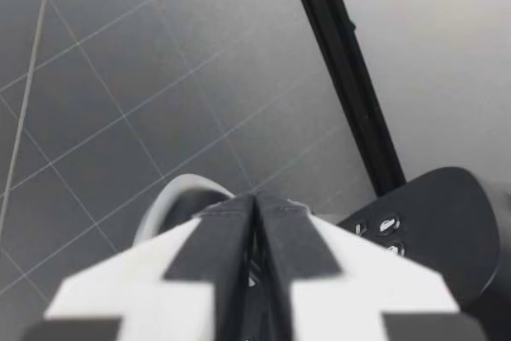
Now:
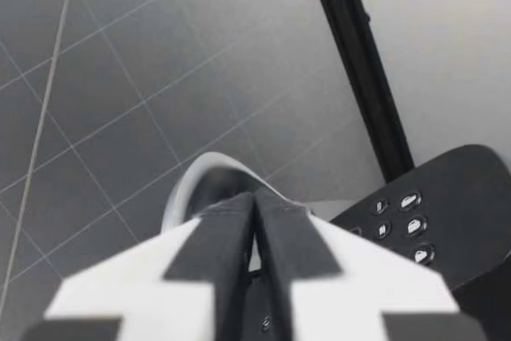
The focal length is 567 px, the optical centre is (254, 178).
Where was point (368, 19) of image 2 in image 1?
[353, 27]
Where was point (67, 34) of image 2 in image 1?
[43, 48]
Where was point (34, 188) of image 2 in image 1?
[12, 206]
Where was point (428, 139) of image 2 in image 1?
[416, 147]
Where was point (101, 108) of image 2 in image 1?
[80, 124]
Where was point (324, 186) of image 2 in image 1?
[311, 197]
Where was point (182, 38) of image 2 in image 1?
[162, 50]
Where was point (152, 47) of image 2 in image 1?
[131, 60]
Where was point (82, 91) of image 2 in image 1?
[60, 106]
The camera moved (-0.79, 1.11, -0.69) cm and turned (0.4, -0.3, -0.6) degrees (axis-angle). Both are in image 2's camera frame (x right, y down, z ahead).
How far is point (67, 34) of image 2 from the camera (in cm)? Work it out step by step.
Same point in image 1: (43, 48)
Lens distortion: small
With the camera's turn undone = (43, 48) rotated by (-0.4, 0.3, 0.6) degrees = (48, 50)
Parallax in x = 48 − 67 = -19 px
Pixels from centre = 48 − 254 = -206 px
Depth = (focal length × move right − pixels from centre × move ahead) ÷ parallax = (567 × (-0.79) − (-206) × (-0.69)) ÷ (-19) = (-447.93 − 142.14) ÷ (-19) = -590.07 ÷ (-19) = 31.1 cm
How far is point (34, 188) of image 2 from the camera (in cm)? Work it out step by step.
Same point in image 1: (12, 206)
Lens distortion: small
With the camera's turn undone = (12, 206) rotated by (-0.4, 0.3, 0.6) degrees = (15, 207)
Parallax in x = 15 − 34 = -19 px
Pixels from centre = 15 − 254 = -239 px
Depth = (focal length × move right − pixels from centre × move ahead) ÷ parallax = (567 × (-0.79) − (-239) × (-0.69)) ÷ (-19) = (-447.93 − 164.91) ÷ (-19) = -612.84 ÷ (-19) = 32.3 cm
